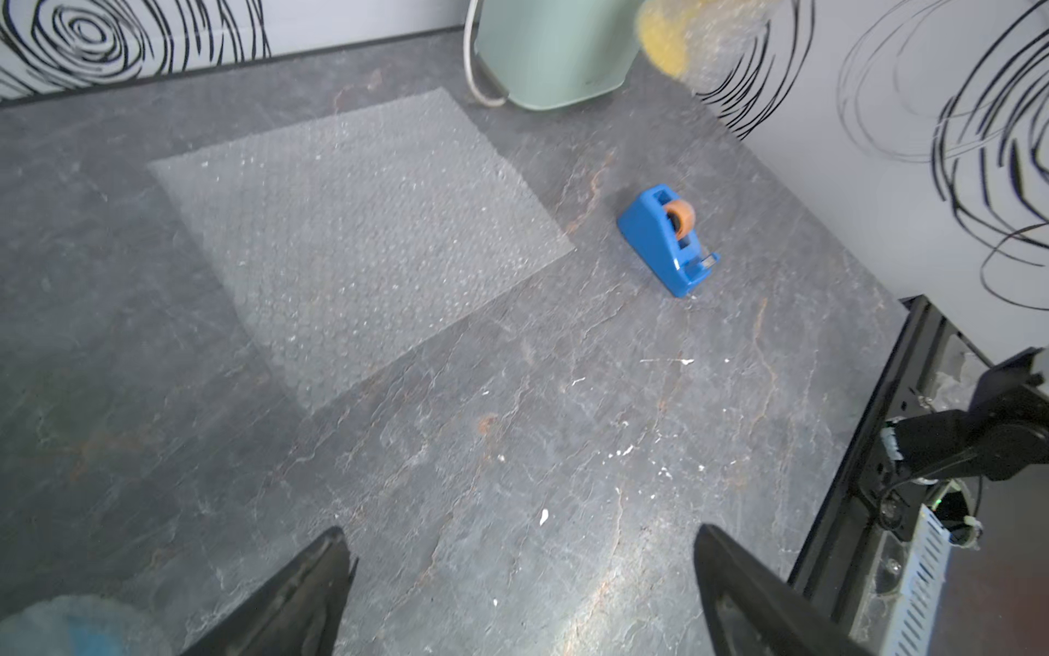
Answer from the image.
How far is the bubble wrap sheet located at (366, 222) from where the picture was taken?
The bubble wrap sheet located at (366, 222) sits about 13.8 in away.

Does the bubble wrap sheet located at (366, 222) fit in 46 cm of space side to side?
yes

